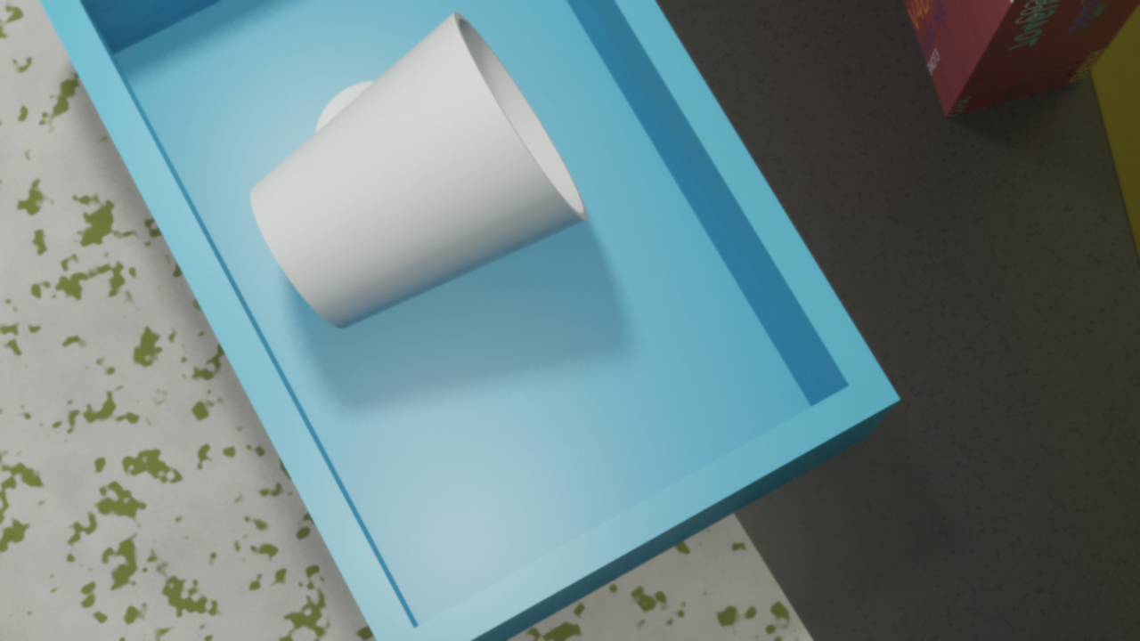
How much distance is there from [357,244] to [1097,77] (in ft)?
2.665

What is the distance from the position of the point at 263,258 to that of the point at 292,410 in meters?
0.108

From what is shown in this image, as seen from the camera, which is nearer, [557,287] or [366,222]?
[366,222]

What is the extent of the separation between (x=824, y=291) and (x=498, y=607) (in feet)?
0.528

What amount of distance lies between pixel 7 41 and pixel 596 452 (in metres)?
0.298

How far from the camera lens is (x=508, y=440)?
28.37 inches

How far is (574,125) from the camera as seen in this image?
0.753 metres

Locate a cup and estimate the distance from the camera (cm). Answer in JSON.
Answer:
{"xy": [416, 182], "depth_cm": 64.7}

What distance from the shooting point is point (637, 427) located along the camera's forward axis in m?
0.722

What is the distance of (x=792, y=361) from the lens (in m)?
0.716

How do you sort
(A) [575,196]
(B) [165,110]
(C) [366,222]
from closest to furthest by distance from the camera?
(C) [366,222]
(A) [575,196]
(B) [165,110]

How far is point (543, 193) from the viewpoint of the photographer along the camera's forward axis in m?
0.649

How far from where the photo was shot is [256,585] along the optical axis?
70.9 cm

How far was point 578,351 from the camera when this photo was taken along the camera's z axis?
72.9 centimetres

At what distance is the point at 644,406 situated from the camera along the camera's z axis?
2.376 feet

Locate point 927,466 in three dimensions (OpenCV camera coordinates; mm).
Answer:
(140, 57, 722)

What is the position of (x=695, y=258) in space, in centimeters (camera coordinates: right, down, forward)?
(5.0, -2.5, 73.9)
